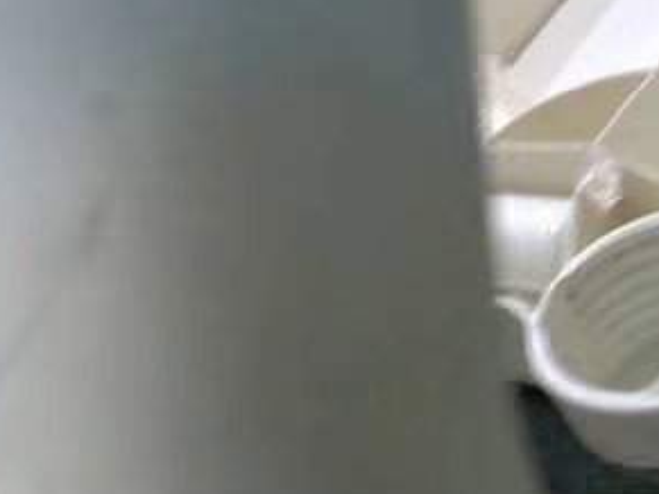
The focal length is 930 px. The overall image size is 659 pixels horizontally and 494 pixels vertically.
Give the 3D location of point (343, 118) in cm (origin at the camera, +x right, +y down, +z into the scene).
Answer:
(0.1, -0.8, 5.8)

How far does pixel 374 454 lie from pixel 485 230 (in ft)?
0.05

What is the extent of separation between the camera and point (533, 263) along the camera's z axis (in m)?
0.26

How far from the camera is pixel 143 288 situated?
58 millimetres

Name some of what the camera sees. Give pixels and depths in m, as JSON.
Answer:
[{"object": "leg", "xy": [180, 325], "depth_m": 0.058}]

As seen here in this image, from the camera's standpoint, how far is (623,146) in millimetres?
252

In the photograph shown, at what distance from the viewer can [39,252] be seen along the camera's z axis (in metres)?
0.06

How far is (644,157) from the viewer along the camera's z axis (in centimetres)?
25.0

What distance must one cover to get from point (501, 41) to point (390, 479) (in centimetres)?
35.3

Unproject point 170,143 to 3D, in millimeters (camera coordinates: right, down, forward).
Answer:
(-10, -6, 57)

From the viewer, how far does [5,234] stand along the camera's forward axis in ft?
0.20

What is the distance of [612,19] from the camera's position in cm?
37.0

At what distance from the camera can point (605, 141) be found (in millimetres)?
253

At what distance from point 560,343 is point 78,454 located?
0.16m
